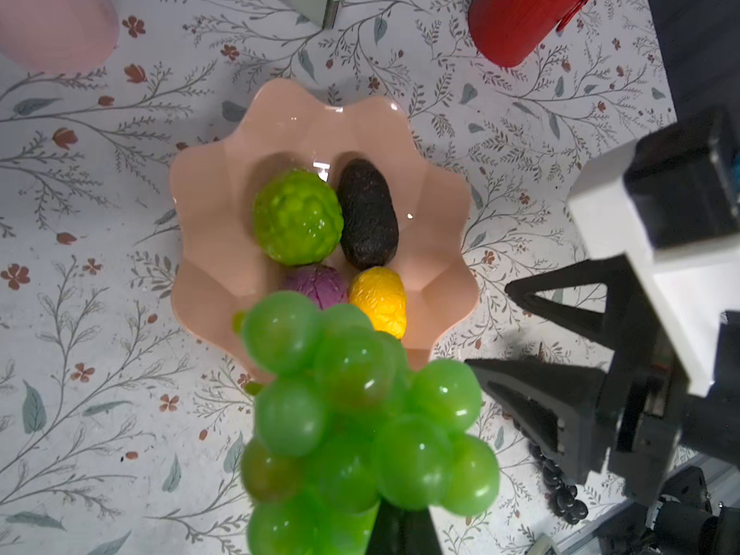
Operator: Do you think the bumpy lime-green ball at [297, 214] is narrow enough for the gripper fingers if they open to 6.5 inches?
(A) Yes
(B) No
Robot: (A) Yes
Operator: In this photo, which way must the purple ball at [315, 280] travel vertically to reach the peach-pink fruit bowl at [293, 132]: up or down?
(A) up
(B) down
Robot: (A) up
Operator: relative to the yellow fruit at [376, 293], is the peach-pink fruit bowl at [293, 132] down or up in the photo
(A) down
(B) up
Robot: (B) up
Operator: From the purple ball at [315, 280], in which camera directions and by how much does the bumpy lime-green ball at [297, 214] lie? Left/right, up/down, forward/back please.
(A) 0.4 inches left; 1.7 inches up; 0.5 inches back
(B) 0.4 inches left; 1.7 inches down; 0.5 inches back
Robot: (A) 0.4 inches left; 1.7 inches up; 0.5 inches back
